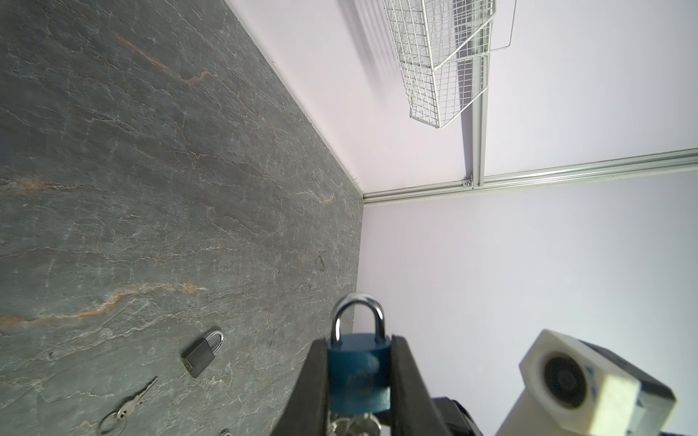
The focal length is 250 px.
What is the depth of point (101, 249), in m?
0.238
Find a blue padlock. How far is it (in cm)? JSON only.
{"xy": [357, 351], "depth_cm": 8.1}
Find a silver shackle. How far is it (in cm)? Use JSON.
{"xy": [354, 298], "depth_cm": 9.1}
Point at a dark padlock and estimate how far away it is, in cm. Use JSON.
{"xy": [200, 355], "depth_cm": 30.6}
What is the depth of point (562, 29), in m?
0.409
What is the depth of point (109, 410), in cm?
23.4
